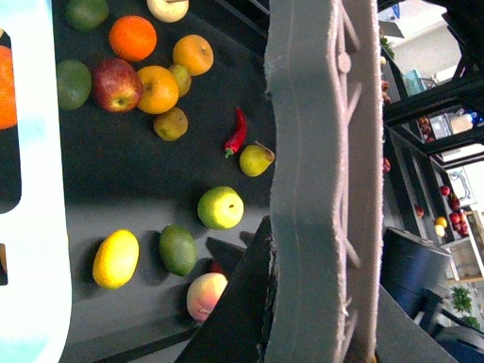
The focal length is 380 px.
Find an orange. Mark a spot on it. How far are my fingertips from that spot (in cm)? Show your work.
Where the fingertips would meet: pixel (291, 229), depth ≈ 10.2 cm
Orange: pixel (133, 37), depth ≈ 62.1 cm
Ahead = object depth - fingertip depth = 62.1 - 10.2 = 51.9 cm
Right of the fingertips ≈ -21.5 cm
Down from the fingertips ≈ -20.8 cm
Straight-line distance = √(ahead² + right² + down²) = √(51.9² + (-21.5)² + (-20.8)²) = 59.9 cm
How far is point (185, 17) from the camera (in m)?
0.857
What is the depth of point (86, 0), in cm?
57.6
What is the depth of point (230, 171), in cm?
81.5
